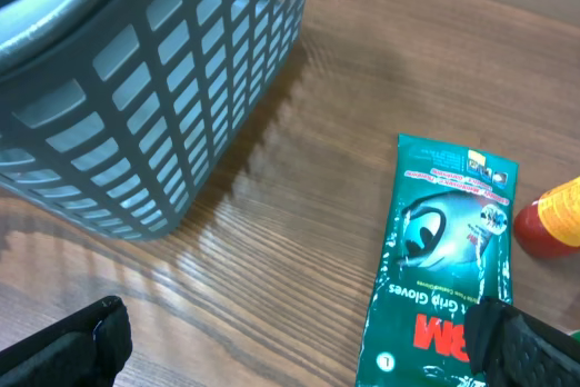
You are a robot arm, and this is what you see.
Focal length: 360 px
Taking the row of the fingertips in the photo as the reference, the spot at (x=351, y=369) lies below it.
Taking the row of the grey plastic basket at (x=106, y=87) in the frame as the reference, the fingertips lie below it.
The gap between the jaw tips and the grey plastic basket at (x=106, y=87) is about 14 centimeters.
